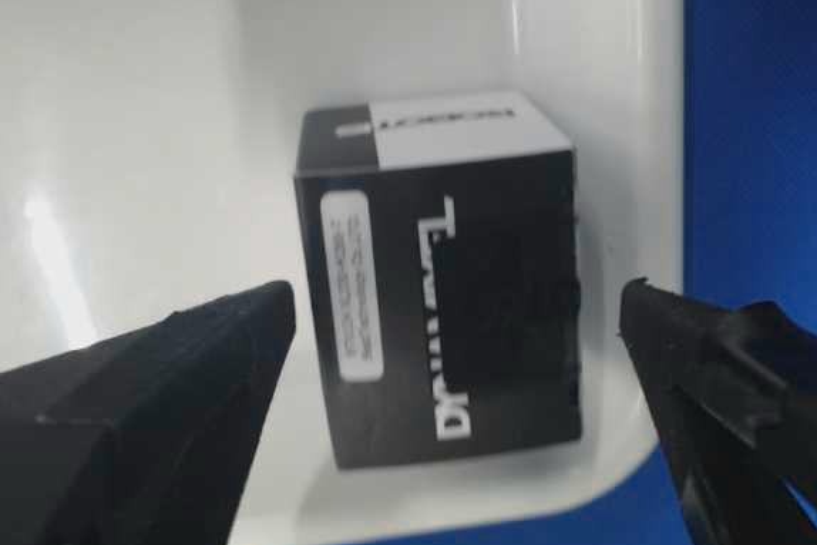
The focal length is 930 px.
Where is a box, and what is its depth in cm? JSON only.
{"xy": [443, 286], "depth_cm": 14.7}
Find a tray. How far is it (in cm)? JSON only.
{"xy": [144, 143], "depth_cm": 19.8}
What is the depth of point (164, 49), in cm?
19.1
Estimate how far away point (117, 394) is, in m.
0.094
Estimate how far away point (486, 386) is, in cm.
15.5
